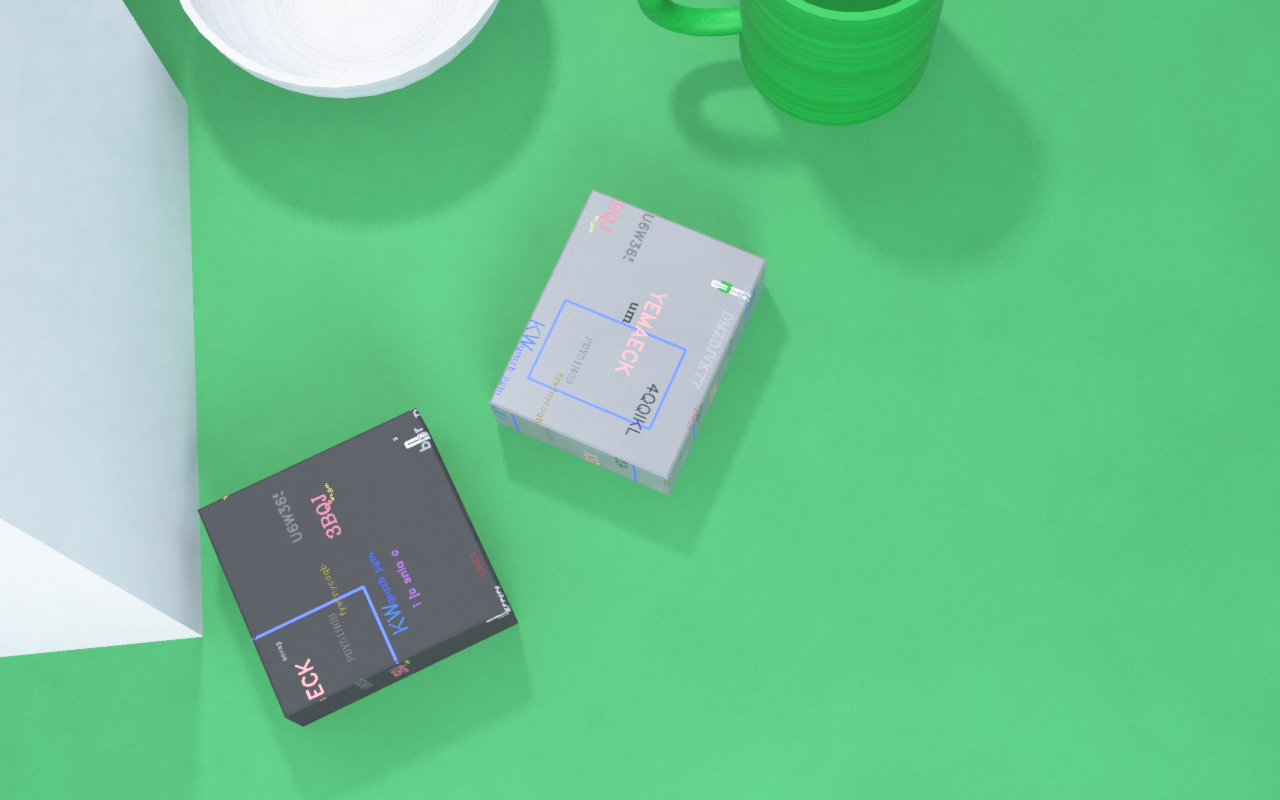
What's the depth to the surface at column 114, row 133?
Close to 58.7 centimetres.
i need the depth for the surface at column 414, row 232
About 67.1 centimetres.
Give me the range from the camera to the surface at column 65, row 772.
Estimated at 62.2 centimetres.
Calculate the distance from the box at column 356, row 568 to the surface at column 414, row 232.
About 13.3 centimetres.
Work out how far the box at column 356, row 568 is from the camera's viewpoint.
Approximately 60.7 centimetres.
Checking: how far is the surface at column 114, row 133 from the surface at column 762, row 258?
About 21.7 centimetres apart.
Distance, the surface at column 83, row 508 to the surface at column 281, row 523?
10.3 centimetres or so.
